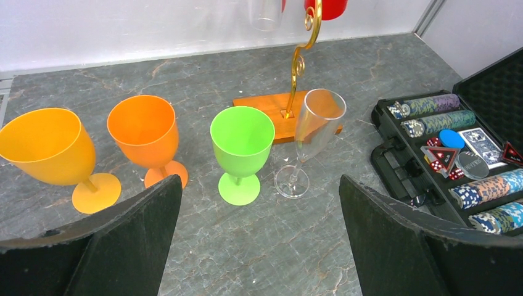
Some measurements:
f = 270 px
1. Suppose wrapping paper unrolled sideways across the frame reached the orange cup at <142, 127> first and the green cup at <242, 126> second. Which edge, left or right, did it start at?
Left.
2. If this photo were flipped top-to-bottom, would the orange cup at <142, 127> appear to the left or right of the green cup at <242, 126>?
Left.
